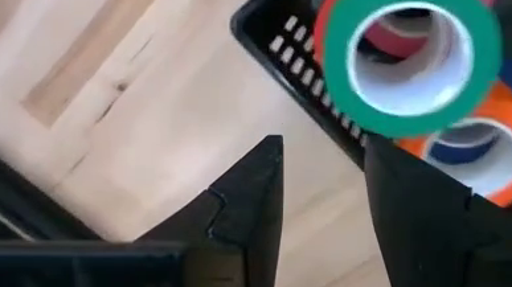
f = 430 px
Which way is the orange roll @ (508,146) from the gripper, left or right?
I'd say right.
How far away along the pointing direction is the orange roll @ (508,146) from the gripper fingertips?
Close to 7.3 centimetres.
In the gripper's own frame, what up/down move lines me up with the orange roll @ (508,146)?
You'd move 3.3 centimetres down.
